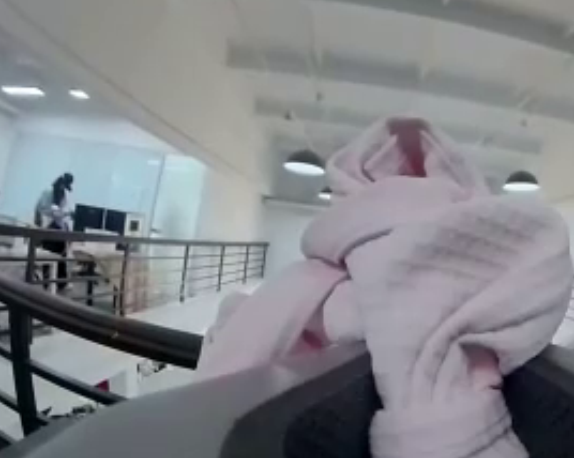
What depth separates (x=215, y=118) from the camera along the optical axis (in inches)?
187.04

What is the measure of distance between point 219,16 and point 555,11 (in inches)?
151.10

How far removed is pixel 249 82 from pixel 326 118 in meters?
1.411

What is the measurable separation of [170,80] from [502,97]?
14.261 feet

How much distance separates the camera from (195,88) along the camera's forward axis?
4152 mm

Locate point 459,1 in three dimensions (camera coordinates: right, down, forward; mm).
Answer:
(1506, -2310, 2416)

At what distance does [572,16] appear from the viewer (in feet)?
6.074

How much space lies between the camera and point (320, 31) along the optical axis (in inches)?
143.91

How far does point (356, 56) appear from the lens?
4.026 m

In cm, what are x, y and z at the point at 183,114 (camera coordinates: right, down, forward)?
(-131.5, -132.1, 405.8)

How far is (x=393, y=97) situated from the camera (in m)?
4.511

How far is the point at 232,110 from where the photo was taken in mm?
5116

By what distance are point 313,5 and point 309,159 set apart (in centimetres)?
180.5

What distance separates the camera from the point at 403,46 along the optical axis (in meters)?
3.445

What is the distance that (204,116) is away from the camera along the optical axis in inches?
176.74

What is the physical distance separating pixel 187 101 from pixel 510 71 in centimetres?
417.5

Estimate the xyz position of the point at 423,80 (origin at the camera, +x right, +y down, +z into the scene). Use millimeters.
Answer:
(1750, -2094, 3929)
